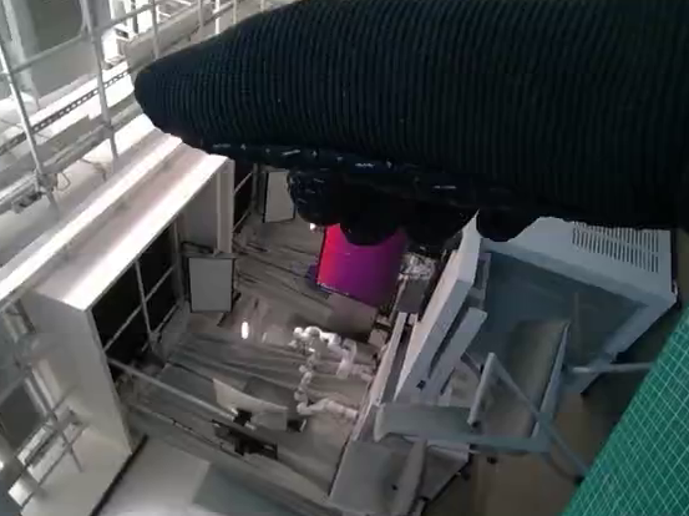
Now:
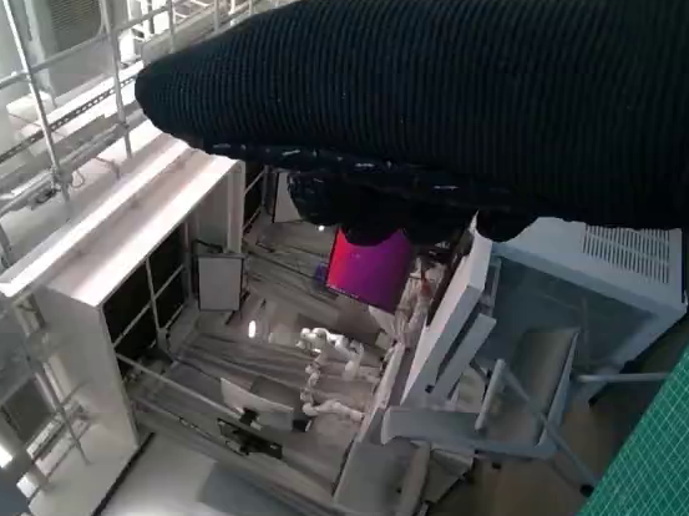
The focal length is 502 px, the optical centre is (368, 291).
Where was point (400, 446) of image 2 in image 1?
[395, 443]
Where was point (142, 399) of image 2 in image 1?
[135, 402]
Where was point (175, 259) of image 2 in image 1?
[164, 261]
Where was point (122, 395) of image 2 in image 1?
[114, 399]
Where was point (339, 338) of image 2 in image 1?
[332, 336]
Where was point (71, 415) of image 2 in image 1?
[63, 421]
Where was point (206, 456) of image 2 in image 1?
[200, 458]
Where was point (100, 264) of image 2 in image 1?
[88, 267]
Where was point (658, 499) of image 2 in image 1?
[646, 485]
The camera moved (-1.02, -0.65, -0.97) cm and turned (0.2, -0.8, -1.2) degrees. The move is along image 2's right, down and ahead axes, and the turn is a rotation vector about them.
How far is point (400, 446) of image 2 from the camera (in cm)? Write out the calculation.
Match in image 1: (395, 443)
Lens distortion: small
With the camera's turn undone = (395, 443) rotated by (-0.2, 0.8, 1.2) degrees = (399, 446)
Shift in x = 399 - 400 = -1 px, too small to triangulate
Estimated depth ~ 320.1 cm
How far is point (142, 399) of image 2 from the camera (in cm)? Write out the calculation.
Match in image 1: (135, 402)
Lens distortion: small
With the camera's turn undone = (135, 402) rotated by (-0.2, 0.8, 1.2) degrees = (141, 398)
Shift in x = 141 - 142 = -1 px, too small to triangulate
Estimated depth ~ 412.5 cm
